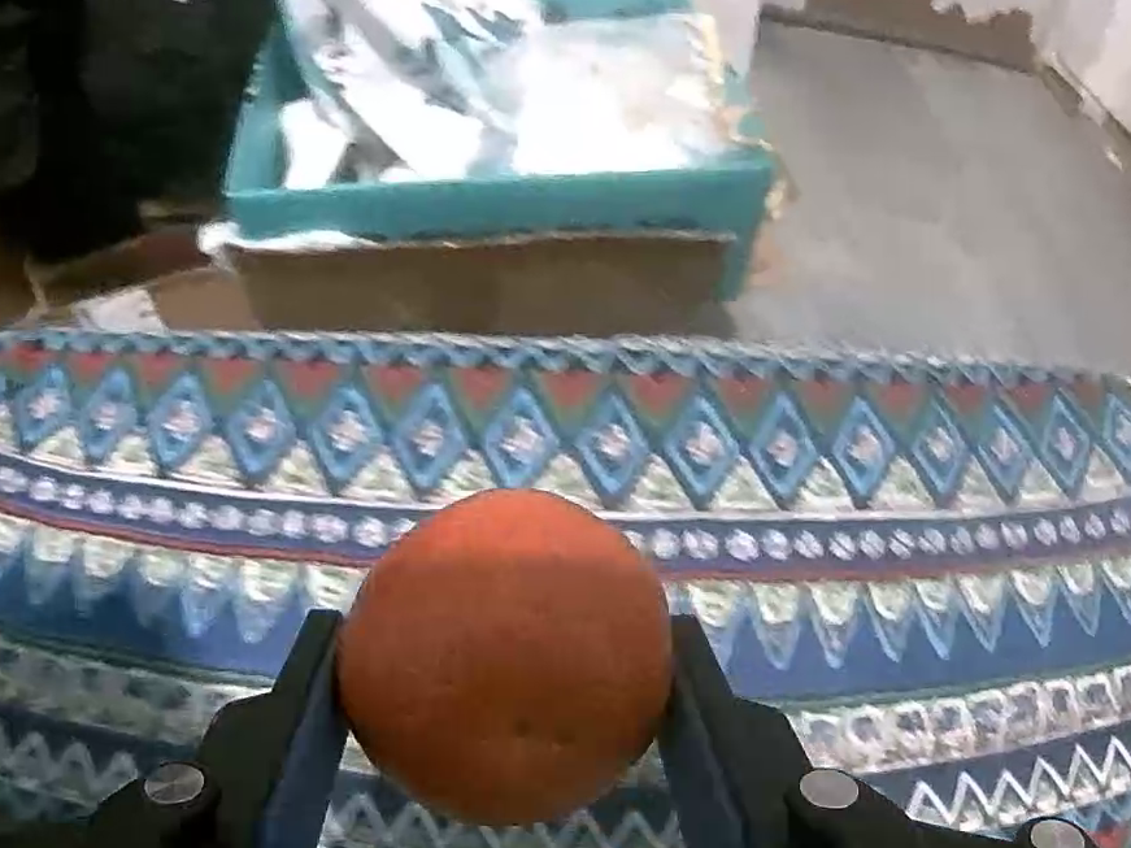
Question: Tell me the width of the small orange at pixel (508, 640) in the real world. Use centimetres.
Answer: 4 centimeters

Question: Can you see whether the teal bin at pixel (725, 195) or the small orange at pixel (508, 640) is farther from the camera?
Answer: the teal bin

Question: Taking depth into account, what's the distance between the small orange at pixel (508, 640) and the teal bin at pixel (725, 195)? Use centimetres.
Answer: 45 centimeters

